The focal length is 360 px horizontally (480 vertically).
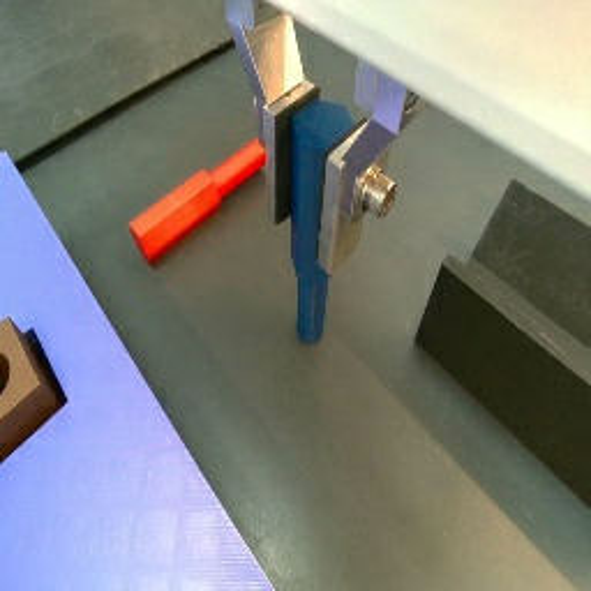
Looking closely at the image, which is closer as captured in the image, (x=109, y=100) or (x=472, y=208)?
(x=472, y=208)

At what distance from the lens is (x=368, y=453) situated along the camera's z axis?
6.76 inches

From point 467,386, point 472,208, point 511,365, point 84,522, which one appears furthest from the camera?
point 472,208

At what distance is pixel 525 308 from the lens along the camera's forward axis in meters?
0.200

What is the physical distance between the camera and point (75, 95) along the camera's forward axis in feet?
0.931

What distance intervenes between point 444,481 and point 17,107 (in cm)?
33.6

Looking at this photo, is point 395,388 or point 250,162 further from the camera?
point 250,162

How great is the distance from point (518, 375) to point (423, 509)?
0.198 ft

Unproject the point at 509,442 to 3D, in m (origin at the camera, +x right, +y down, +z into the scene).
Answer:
(0.106, 0.052, 0.173)

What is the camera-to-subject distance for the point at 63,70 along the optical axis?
0.915ft

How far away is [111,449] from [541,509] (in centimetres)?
17.9

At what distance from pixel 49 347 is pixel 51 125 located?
7.91 inches

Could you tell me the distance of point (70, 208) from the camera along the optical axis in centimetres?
25.3

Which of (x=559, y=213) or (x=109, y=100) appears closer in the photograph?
(x=559, y=213)

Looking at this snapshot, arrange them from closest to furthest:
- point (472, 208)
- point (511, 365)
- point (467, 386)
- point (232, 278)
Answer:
point (511, 365) < point (467, 386) < point (232, 278) < point (472, 208)

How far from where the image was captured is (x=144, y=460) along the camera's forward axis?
118 millimetres

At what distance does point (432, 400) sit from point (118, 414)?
5.70 inches

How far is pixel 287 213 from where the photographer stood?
156 mm

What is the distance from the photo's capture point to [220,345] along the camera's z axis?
0.657 ft

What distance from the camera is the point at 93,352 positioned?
13.7cm

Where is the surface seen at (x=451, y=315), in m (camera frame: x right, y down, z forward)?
(0.077, 0.006, 0.170)

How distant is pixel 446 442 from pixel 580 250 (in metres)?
0.105

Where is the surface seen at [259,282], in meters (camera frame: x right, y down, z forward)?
(-0.017, -0.007, 0.220)
